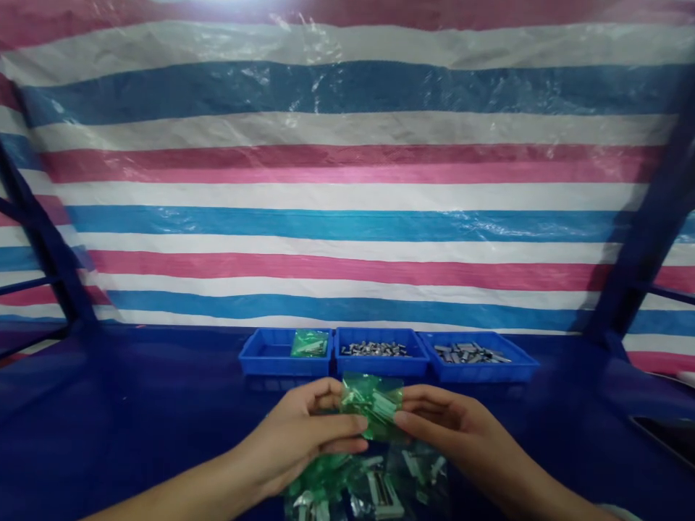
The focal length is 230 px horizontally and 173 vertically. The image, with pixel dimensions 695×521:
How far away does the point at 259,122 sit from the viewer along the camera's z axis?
342 millimetres

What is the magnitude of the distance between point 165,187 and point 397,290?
54.6cm

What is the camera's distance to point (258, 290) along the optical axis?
1.693 ft

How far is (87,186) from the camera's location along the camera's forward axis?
423mm

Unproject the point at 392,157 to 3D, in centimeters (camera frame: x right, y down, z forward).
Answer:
(7.1, -22.1, 37.8)

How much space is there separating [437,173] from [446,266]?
0.224 meters

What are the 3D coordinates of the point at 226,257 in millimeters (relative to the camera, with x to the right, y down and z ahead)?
(-270, -9, 494)

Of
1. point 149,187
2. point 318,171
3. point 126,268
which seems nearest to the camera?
point 318,171

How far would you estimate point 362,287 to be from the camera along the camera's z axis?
0.515 metres

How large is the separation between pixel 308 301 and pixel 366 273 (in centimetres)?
15.7

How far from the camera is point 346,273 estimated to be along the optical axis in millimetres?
499

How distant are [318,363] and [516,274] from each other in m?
0.427

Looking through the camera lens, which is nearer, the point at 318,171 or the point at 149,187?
the point at 318,171

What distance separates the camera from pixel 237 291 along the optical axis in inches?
20.29

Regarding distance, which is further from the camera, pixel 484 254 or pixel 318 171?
pixel 484 254

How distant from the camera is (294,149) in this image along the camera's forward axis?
0.364 m

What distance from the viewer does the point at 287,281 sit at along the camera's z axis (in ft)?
1.685

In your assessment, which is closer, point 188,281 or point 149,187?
point 149,187

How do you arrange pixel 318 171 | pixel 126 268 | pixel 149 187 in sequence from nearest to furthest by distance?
pixel 318 171 < pixel 149 187 < pixel 126 268

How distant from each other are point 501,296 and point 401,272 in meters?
0.221

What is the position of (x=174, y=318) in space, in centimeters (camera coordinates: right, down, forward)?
(-43.0, 19.1, 54.5)

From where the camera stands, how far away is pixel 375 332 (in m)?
0.460

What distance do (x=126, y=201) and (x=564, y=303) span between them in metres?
0.946
